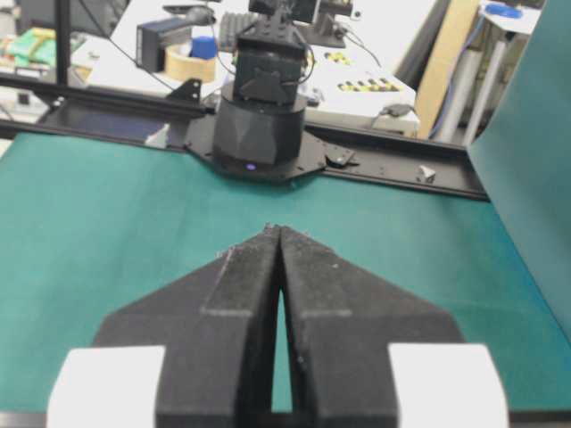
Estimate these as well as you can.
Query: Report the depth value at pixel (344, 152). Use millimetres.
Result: approx. 874 millimetres
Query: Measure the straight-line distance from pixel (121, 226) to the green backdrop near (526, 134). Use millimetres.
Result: approx. 495 millimetres
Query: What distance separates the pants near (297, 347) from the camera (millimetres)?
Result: The camera can't see the pants from here.
